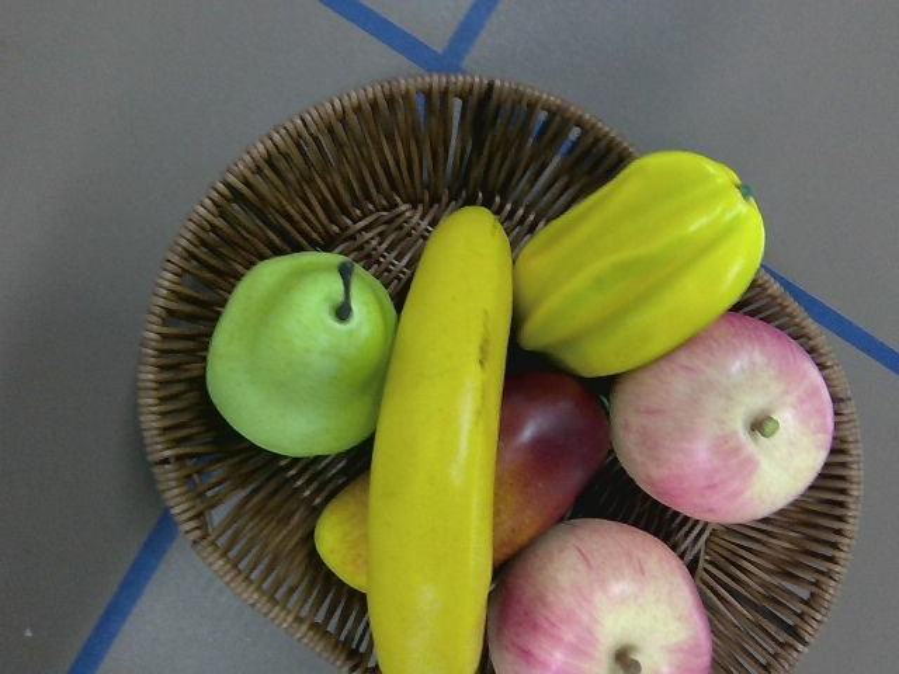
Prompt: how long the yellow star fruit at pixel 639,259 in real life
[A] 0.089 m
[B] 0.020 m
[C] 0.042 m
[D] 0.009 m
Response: [A] 0.089 m

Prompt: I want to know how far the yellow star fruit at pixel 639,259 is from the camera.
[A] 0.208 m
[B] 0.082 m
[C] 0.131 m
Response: [A] 0.208 m

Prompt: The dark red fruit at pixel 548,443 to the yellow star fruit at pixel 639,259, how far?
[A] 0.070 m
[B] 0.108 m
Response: [A] 0.070 m

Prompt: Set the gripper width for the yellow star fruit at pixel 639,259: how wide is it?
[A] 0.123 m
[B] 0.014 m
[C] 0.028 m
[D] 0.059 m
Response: [D] 0.059 m

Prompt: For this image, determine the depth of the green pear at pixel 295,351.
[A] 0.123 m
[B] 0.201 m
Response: [B] 0.201 m

